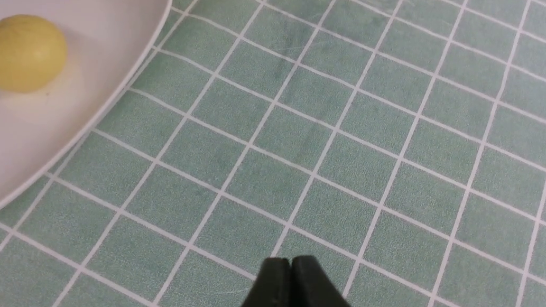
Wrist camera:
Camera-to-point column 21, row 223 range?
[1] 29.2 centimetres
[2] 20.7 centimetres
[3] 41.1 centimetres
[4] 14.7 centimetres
1
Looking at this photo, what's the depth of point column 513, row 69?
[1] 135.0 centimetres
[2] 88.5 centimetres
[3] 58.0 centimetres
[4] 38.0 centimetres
4
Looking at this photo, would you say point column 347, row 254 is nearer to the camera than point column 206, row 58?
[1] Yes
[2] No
1
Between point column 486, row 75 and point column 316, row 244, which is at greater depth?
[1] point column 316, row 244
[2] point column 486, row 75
2
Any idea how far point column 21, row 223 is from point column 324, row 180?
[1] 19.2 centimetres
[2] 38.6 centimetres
1
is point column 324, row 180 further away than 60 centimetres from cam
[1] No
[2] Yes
1
